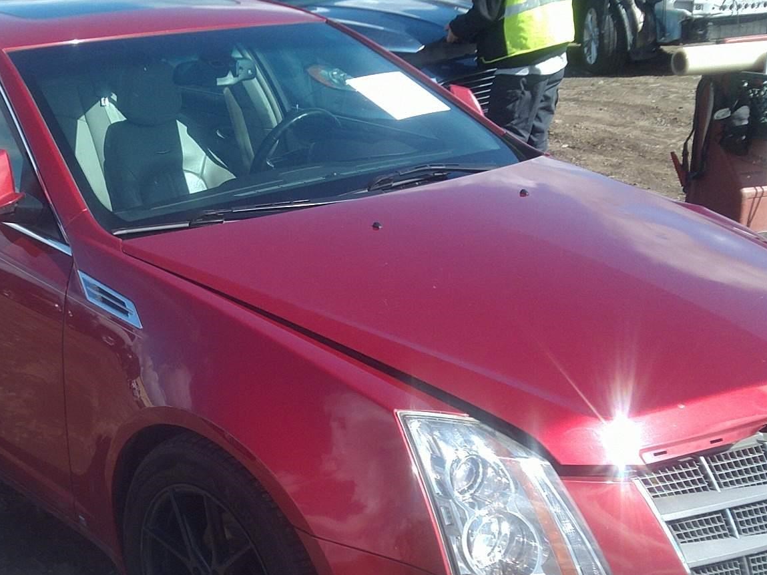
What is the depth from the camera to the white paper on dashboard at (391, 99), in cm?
412.9
